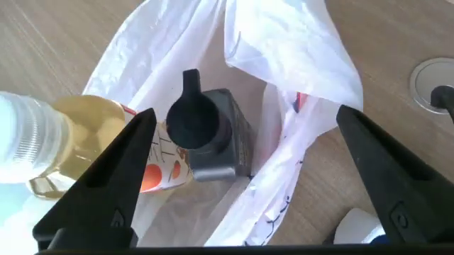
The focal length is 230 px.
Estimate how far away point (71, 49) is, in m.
0.322
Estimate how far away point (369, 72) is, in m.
0.230
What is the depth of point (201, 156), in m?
0.156
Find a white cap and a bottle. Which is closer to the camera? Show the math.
White cap: at (33, 127), depth ≈ 10.6 cm
Bottle: at (208, 127), depth ≈ 13.9 cm
Compare the depths: 10.6 < 13.9
Closer: white cap
